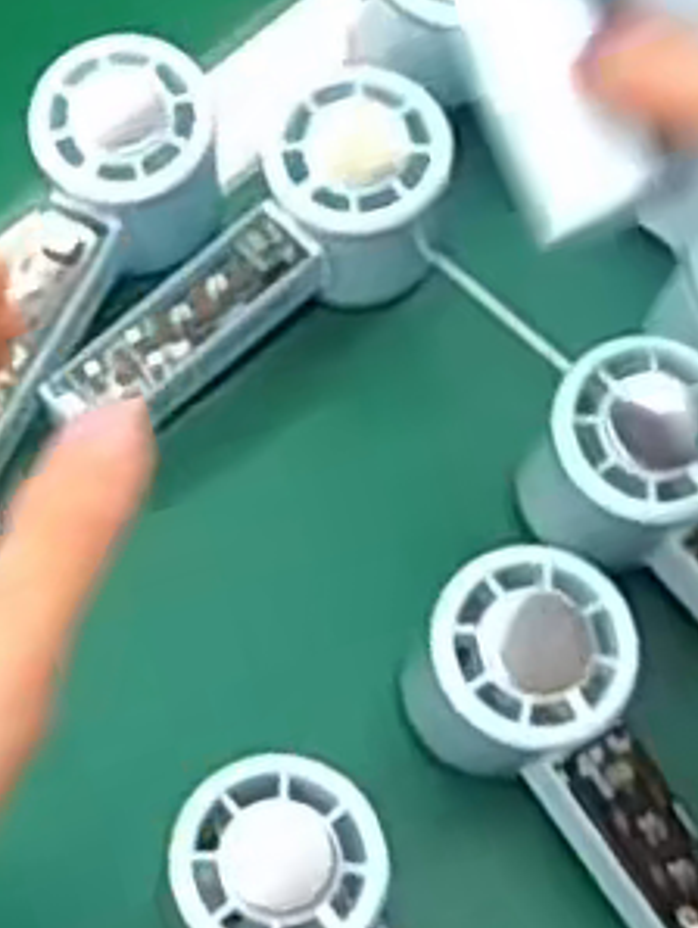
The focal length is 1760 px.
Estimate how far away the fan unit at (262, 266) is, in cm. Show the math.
Edges: (372, 69), (65, 420)
Real size ≈ 15.1 cm
Size in pixels = √((372 − 65)² + (420 − 69)²) = 466 px
Distance from the camera = focal length × real size / size in pixels = 1760 × 15.1 / 466 = 57.0 cm
